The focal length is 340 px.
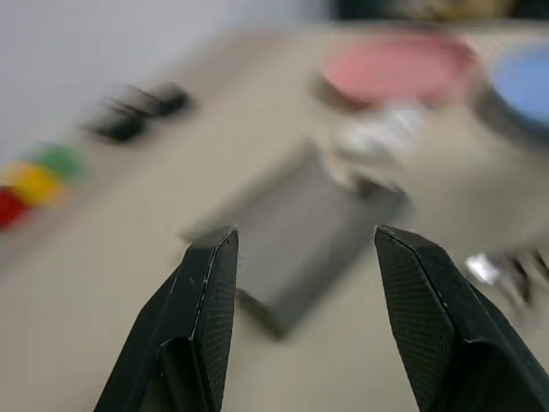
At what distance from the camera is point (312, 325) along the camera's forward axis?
0.238m

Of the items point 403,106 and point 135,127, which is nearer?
point 403,106

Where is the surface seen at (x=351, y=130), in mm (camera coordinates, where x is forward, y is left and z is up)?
(368, -84, 85)

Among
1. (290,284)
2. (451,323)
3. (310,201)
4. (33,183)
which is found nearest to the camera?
(451,323)

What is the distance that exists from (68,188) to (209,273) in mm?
450

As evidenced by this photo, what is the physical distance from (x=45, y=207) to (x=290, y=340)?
0.362 m

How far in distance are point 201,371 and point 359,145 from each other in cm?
31.6

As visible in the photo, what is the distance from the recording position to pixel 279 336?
0.238 metres

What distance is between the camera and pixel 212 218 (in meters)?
0.335

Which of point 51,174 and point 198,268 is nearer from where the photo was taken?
point 198,268

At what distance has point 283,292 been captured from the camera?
220 mm

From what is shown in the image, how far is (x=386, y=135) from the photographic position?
1.136 ft

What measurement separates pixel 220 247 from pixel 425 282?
0.045 meters

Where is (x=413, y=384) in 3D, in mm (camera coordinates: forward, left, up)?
(76, -31, -40)

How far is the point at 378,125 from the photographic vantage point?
14.10 inches

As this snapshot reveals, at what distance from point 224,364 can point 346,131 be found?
34.0 centimetres

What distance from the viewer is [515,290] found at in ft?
0.743

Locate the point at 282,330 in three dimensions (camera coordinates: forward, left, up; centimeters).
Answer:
(24.0, -0.6, -8.7)

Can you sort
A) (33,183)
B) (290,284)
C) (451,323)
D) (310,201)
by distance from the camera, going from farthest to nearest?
1. (33,183)
2. (310,201)
3. (290,284)
4. (451,323)

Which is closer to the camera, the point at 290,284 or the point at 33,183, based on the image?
the point at 290,284

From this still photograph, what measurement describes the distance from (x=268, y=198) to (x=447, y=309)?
0.281 m

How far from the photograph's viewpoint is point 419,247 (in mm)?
77

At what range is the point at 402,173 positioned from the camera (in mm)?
328
